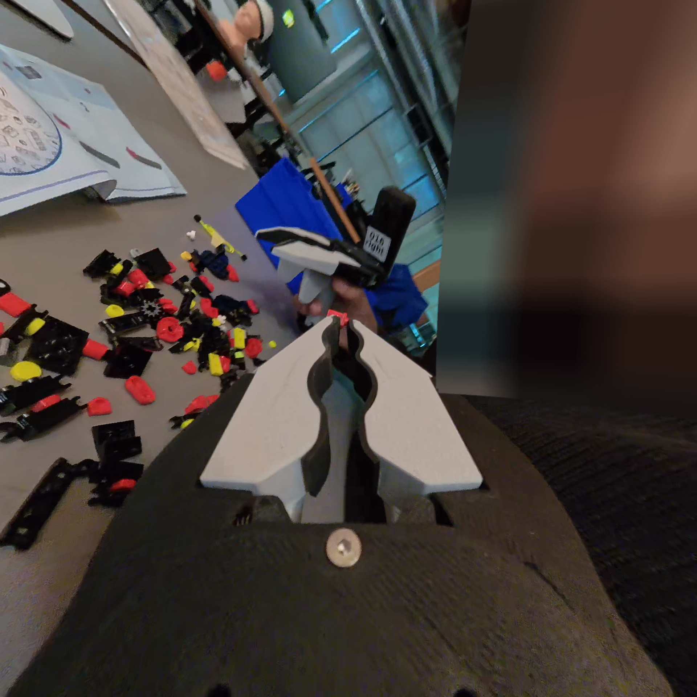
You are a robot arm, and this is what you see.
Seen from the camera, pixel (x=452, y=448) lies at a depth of 7 centimeters.
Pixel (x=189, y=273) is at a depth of 25 centimeters.
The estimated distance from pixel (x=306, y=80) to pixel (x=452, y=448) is 655 centimeters.
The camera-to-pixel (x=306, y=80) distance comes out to 482 centimeters.
